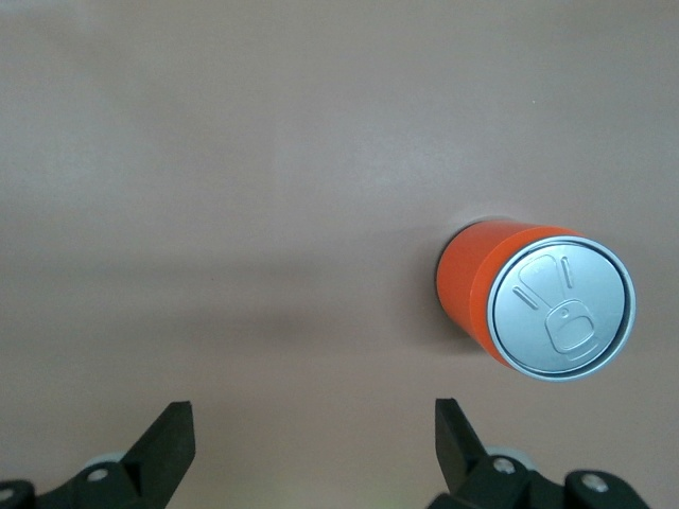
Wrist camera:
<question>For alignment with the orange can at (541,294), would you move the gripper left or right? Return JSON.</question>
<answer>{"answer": "right"}</answer>
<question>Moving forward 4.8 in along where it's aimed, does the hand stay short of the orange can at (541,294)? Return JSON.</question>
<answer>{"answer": true}</answer>
